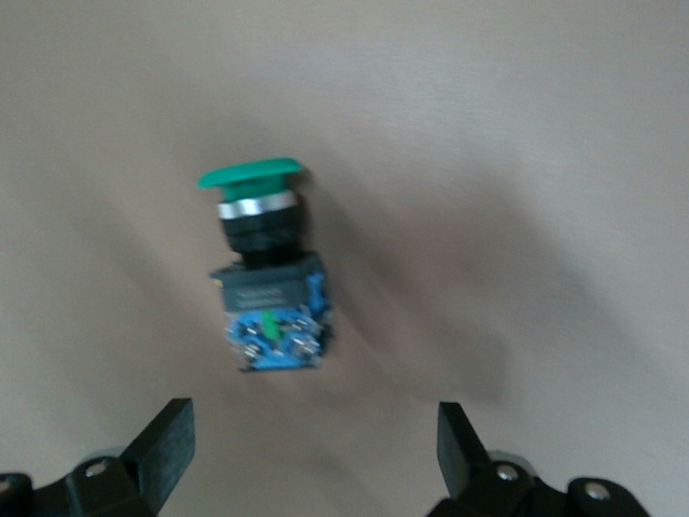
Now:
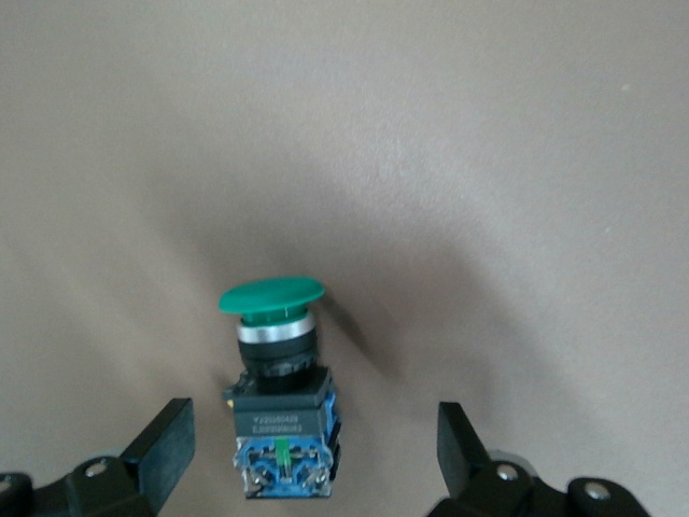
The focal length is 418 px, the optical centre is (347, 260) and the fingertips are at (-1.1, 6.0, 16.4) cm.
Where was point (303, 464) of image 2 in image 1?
[290, 337]
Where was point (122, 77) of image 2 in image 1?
out of view
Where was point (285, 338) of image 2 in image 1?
[263, 211]
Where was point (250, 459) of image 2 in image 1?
[239, 333]
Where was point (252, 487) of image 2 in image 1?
[245, 361]
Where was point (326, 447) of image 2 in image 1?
[311, 318]
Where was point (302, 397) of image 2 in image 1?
[284, 269]
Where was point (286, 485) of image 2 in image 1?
[277, 357]
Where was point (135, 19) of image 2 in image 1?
out of view
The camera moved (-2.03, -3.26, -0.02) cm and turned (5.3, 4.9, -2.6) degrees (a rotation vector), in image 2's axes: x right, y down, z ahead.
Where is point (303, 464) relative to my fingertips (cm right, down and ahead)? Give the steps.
Match in image 1: (290, 337)
Lens distortion: small
Corrected for the turn = (290, 337) rotated by (-5.3, -4.9, 2.6) degrees = (247, 376)
Parallax in y = 376 - 464 = -88 px
Pixels from centre = 376 - 260 = 116 px
Depth = (focal length · move down - pixels from centre · move ahead) / parallax = (418 · (-3.26) - 116 · (-0.02)) / (-88) = (-1362.68 - (-2.32)) / (-88) = -1360.36 / (-88) = 15.5 cm
Right of the camera = (x - centre x) · depth / focal length = (303 - 347) · 15.5 / 418 = -1.6 cm
Down from the camera = (y - centre y) · depth / focal length = (464 - 260) · 15.5 / 418 = 7.6 cm
From the fingertips = (right, down, depth) - fingertips = (-1.6, 7.6, 15.5) - (-1.1, 6.0, 16.4) = (-0.5, 1.6, -0.9) cm
Is that point where the fingertips would close? maybe
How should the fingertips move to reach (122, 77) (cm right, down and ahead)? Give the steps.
Match in image 1: out of view, so can't triangulate
Depth by eye ≈ 17.4 cm
Right of the camera ≈ -9.5 cm
Down from the camera ≈ -7.7 cm
From the fingertips = (right, down, depth) - fingertips = (-9.5, -7.7, 17.4) - (-1.1, 6.0, 16.4) = (-8.4, -13.7, 1.0) cm
Is that point where the fingertips would close? no
